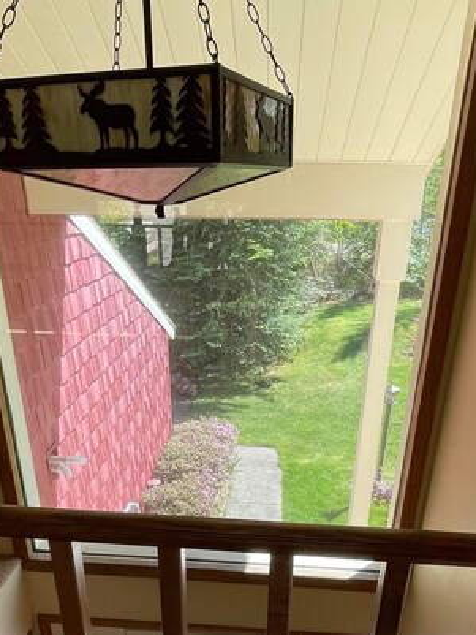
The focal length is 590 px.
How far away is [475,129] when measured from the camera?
6.61 ft

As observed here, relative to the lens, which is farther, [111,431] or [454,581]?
[111,431]

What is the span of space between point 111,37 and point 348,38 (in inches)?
35.6

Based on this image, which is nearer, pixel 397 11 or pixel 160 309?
pixel 397 11

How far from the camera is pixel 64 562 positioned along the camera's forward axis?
3.18 ft

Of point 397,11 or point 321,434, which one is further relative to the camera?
point 321,434

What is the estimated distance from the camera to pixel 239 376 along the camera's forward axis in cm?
272

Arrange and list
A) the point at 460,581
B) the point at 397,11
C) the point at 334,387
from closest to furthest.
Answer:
the point at 460,581 < the point at 397,11 < the point at 334,387

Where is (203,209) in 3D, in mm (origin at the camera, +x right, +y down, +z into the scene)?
(-142, -409, 2592)

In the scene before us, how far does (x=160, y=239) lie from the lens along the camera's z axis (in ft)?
8.62

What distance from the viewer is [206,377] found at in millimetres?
2770

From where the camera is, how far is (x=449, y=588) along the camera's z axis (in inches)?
77.9

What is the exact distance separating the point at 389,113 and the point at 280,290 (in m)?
0.80

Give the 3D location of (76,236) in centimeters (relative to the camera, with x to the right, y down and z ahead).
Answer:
(-75, -34, 292)

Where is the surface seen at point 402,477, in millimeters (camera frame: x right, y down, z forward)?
(690, 675, 2394)

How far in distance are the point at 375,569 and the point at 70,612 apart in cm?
197

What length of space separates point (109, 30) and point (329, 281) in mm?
1261

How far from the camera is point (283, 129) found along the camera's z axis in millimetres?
1318

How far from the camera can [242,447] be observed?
2815 mm

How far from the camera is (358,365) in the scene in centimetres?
271

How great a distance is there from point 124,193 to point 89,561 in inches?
79.3

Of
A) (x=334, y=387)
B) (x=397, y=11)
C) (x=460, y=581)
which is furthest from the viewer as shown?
(x=334, y=387)

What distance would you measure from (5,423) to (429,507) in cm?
180
